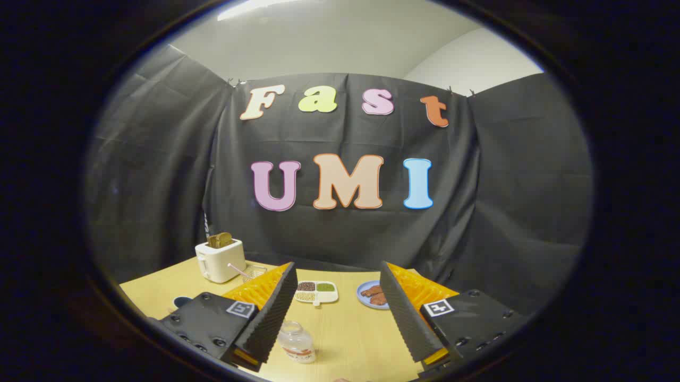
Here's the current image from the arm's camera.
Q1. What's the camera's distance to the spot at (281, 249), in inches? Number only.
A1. 36.0

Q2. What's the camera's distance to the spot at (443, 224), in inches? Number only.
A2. 31.8

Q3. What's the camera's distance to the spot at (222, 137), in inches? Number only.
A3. 38.0

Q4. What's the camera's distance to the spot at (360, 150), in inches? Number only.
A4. 35.2

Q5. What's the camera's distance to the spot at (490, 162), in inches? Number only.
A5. 26.9

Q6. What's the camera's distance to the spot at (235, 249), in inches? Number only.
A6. 23.4

